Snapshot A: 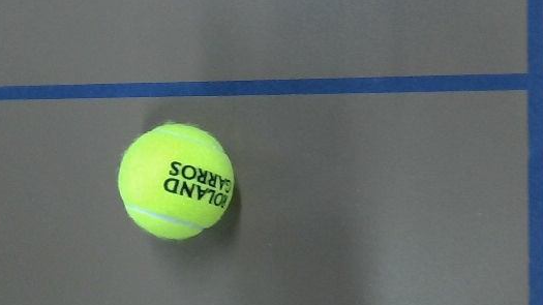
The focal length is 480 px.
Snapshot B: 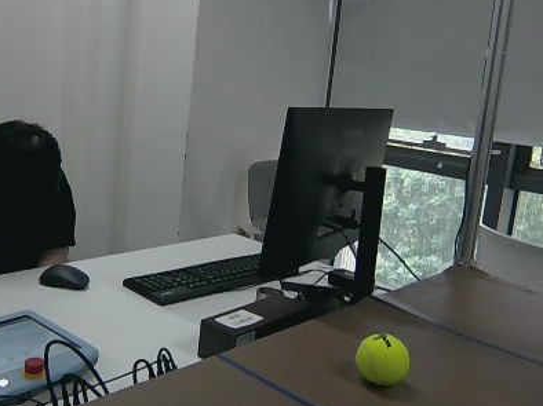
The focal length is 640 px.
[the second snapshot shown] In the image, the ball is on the right.
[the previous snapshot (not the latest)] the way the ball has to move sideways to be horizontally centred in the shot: right.
